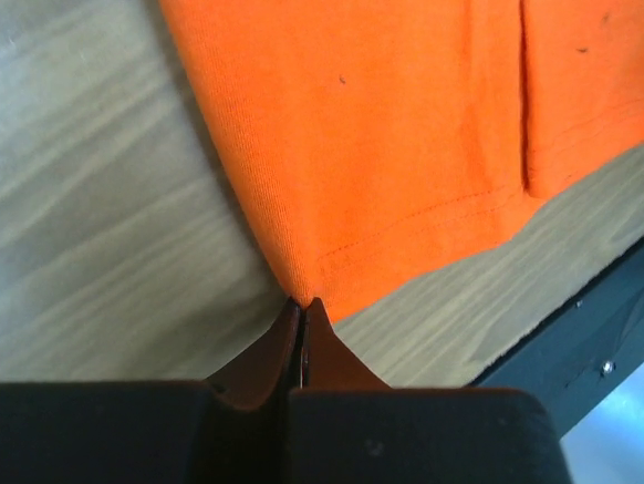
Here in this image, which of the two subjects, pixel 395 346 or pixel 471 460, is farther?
pixel 395 346

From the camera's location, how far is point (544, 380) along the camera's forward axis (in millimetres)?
265

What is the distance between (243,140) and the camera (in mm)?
117

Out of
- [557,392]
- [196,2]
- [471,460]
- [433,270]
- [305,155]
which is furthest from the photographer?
[557,392]

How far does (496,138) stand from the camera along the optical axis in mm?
165

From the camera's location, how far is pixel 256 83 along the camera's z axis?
0.114 meters

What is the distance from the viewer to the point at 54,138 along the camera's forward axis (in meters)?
0.102

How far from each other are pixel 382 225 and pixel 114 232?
86mm

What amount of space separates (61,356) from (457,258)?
14.3cm

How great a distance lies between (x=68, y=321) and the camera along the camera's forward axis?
0.120m

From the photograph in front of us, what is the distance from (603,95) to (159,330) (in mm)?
198

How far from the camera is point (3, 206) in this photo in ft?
0.337

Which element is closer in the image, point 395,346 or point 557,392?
point 395,346

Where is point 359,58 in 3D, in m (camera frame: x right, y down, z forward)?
(0.011, -0.054, 0.128)

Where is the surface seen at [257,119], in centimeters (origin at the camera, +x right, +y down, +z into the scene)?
(-1.7, -3.3, 11.7)

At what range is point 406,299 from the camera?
182 mm

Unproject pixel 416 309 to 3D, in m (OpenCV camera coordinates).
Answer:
(0.041, 0.029, 0.187)

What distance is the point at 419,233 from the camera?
164 mm

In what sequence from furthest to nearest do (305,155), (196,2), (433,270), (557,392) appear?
(557,392)
(433,270)
(305,155)
(196,2)

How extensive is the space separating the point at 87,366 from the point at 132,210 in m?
0.050

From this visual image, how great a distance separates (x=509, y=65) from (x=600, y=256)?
0.142 m

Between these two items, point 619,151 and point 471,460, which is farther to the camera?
point 619,151
